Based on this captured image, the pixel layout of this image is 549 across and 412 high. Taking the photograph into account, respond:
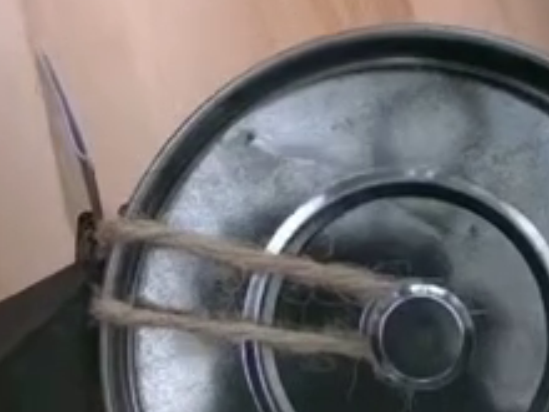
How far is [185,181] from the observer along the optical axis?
11.5 cm

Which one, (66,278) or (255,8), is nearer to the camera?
(66,278)

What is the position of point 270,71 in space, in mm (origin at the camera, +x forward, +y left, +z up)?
(113, 0, 19)

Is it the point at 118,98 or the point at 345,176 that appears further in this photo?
the point at 118,98

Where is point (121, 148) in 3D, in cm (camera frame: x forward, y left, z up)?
(20.0, 3.7, 1.4)

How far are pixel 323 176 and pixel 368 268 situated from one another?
0.047 feet

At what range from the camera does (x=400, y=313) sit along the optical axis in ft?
0.354

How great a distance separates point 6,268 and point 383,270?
0.117 meters

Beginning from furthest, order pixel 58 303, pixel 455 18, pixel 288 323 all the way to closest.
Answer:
pixel 455 18 > pixel 288 323 > pixel 58 303

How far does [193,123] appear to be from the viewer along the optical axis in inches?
4.43

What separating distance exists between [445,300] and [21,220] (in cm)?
12.5

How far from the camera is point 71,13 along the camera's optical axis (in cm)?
20.3

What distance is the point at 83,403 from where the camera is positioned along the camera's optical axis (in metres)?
0.094

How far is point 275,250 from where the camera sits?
11.3 centimetres

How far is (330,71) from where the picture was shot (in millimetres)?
114

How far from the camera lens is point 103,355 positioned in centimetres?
10.2

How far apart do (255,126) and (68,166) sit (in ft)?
0.320

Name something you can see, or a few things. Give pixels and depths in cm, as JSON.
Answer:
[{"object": "silvery round tin", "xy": [410, 310], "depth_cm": 10.8}]
